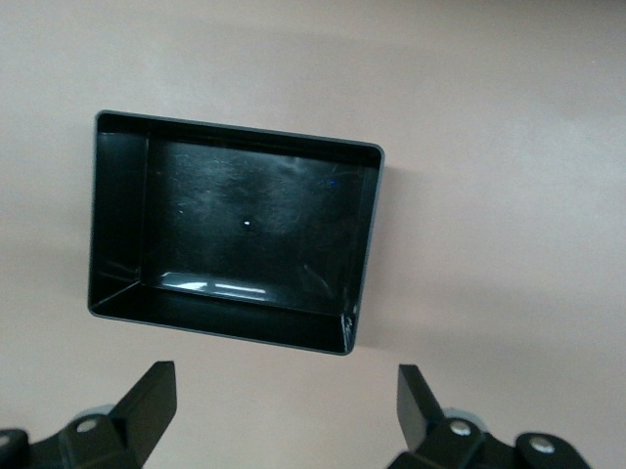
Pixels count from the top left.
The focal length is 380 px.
Q: distance between the surface at (x=86, y=246) and the surface at (x=576, y=94)? [metres]
=> 0.696
From the surface at (x=491, y=105), how far is the surface at (x=68, y=181)? [metres]
=> 0.586
What's the z-distance of the surface at (x=491, y=105) from the camera? [metres]
=> 0.483
What's the camera's distance to the surface at (x=576, y=94)? [metres]
=> 0.475
What's the z-distance of the surface at (x=68, y=181) from the camera? [metres]
=> 0.534
What's the depth to the surface at (x=387, y=97)? [metres]
=> 0.490
How far do you reckon the surface at (x=447, y=391) is from the surface at (x=453, y=315)? [metres]
=> 0.115
Tell me if the surface at (x=447, y=391) is beyond 0.26 meters from the camera. Return a boolean.
=> true
